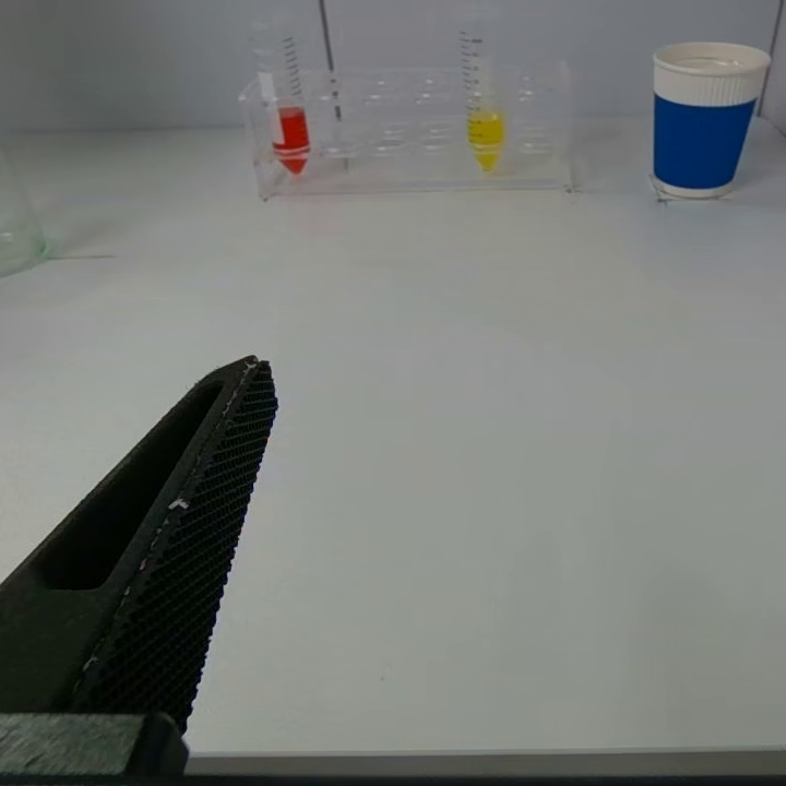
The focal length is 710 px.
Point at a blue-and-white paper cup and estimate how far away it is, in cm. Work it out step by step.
Position in the image: (707, 74)
Opposite edges: (654, 120), (750, 120)
Size in pixels = 750 - 654 = 96 px
True size ≈ 6.2 cm
Distance = focal length × true size / size in pixels = 710 × 6.2 / 96 = 45.9 cm
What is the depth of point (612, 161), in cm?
57.3
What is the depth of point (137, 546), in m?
0.08
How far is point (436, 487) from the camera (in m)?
0.29
